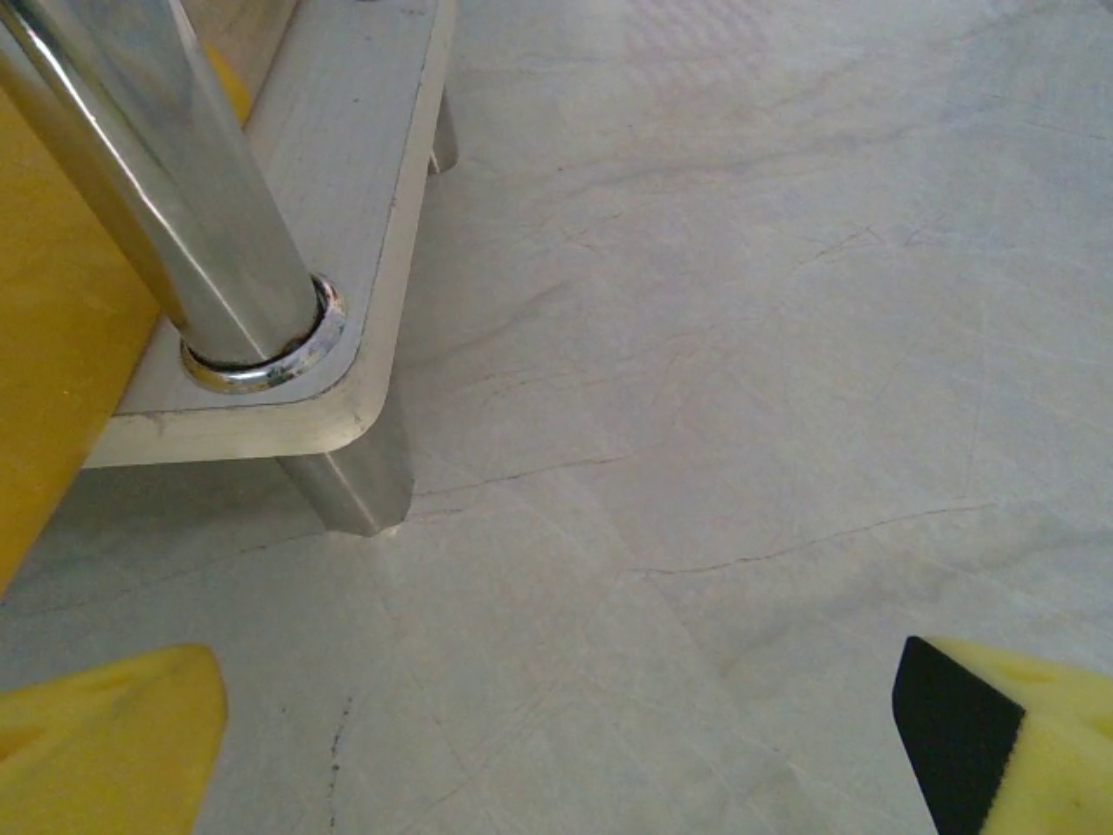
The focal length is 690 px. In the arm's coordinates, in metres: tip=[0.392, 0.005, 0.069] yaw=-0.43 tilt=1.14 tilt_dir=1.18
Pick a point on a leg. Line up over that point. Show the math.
Leg: at (174, 192)
Going straight down, the gripper lands at: (582, 771)
Offset right in the image ≈ -0.051 m
Offset up in the image ≈ 0.055 m
Image right, in the arm's axes = (cos(yaw), sin(yaw)) = (cos(-0.43), sin(-0.43)) = (0.909, -0.417)
Image up, in the arm's axes = (-sin(yaw), cos(yaw)) = (0.417, 0.909)
Move = offset right · image right + offset up · image up = -0.051 · (0.909, -0.417) + 0.055 · (0.417, 0.909) = (-0.023, 0.071) m
Target = tip + move = (0.392, 0.005) + (-0.023, 0.071) = (0.369, 0.076) m
Distance to move = √((-0.023)² + 0.071²) = 0.075 m
Already lined up (within 0.02 m)? 0.075 ≥ 0.02, so no
